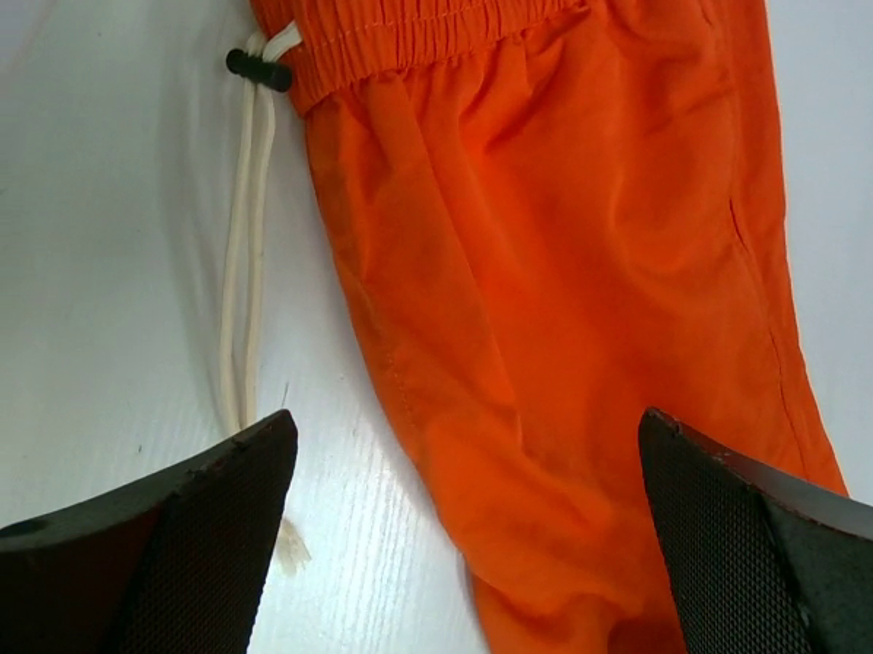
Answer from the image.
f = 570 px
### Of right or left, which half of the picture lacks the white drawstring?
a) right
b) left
a

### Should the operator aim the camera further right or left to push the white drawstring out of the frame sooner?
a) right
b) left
a

